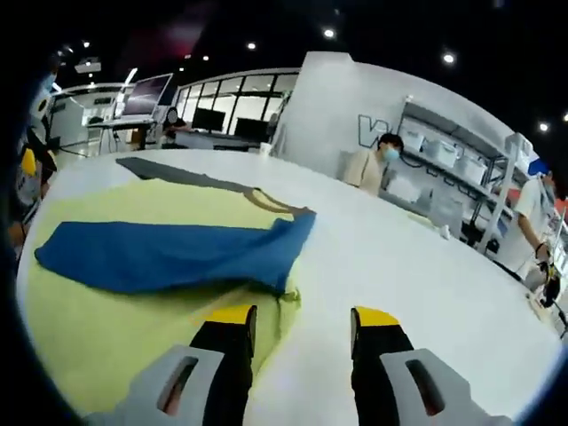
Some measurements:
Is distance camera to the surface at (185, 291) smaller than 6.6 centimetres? no
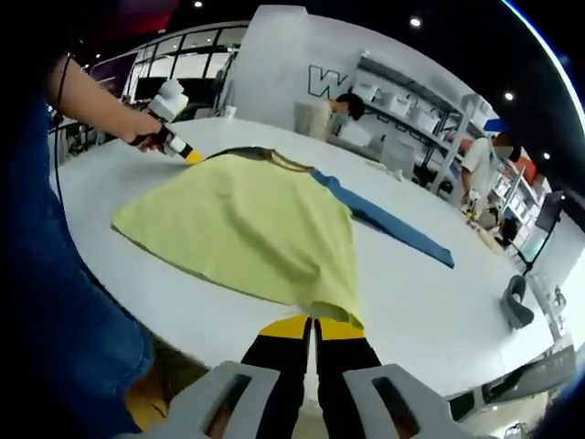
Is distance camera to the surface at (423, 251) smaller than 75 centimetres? yes
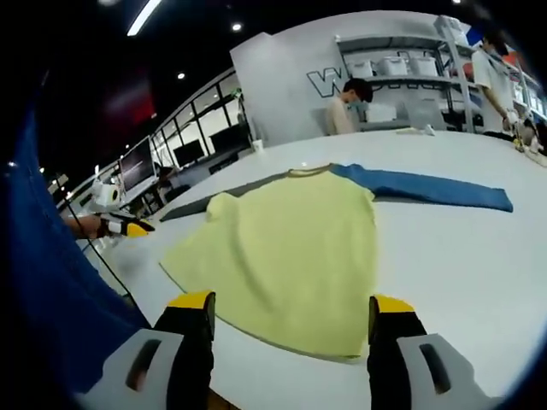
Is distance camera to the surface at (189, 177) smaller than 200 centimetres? no
